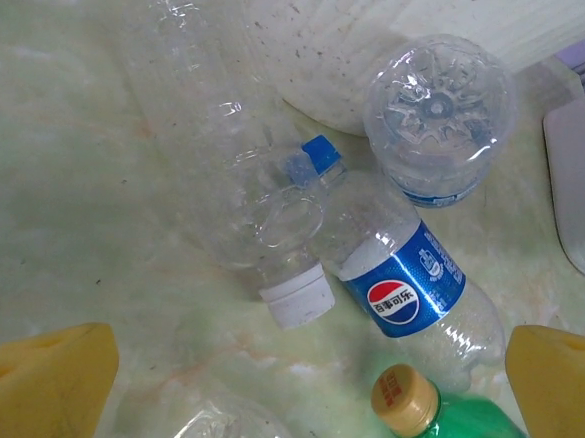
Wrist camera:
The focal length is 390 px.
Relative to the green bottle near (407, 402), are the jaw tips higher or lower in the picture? higher
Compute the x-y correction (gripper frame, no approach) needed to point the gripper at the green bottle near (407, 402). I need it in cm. 4.6 cm to the right, 10.3 cm down
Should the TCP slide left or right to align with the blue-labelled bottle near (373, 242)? right
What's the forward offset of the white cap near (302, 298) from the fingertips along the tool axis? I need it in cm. 5.9 cm
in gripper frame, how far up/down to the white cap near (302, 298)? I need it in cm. 4.9 cm down
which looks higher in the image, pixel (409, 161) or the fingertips pixel (409, 161)
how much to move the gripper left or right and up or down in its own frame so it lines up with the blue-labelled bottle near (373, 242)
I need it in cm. 3.1 cm to the right, 4.3 cm down
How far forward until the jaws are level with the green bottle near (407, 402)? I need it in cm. 4.7 cm
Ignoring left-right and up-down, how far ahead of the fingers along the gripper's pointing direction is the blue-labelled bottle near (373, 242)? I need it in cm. 9.3 cm
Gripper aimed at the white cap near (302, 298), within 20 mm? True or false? false
